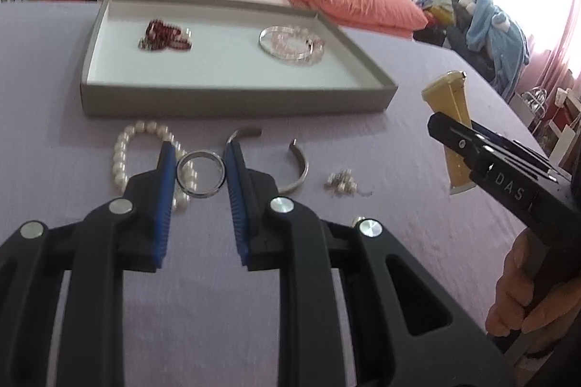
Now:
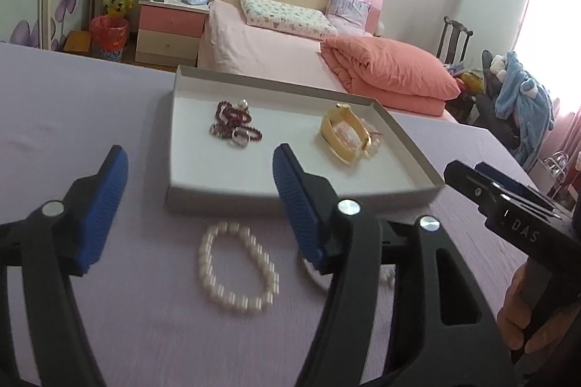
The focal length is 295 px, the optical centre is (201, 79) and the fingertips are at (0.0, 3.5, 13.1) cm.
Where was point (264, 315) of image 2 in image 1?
[183, 217]
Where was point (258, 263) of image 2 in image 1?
[176, 159]
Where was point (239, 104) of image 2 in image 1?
[171, 20]
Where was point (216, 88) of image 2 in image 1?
[149, 8]
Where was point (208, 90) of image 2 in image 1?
[140, 11]
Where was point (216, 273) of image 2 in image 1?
[130, 170]
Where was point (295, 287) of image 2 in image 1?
[219, 189]
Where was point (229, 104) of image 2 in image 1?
[160, 20]
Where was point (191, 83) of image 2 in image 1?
[121, 5]
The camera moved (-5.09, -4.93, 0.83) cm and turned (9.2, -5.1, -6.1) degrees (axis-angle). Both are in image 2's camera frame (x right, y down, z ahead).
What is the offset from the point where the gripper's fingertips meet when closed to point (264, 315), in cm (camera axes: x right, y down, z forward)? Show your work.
Same point in image 1: (183, 217)
Lens distortion: too large to triangulate
Depth ≈ 15.0 cm
Right of the camera ≈ 4.4 cm
Down from the camera ≈ 16.3 cm
Offset = (right, down, depth) - fingertips = (4.4, 16.3, 15.0) - (0.0, 3.5, 13.1) = (4.4, 12.8, 1.9) cm
Between the fingers? no
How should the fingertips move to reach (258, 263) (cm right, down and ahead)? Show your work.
Same point in image 1: (176, 159)
Lens distortion: too large to triangulate
Depth ≈ 18.8 cm
Right of the camera ≈ 4.3 cm
Down from the camera ≈ 13.9 cm
Offset = (right, down, depth) - fingertips = (4.3, 13.9, 18.8) - (0.0, 3.5, 13.1) = (4.3, 10.4, 5.7) cm
Between the fingers? no
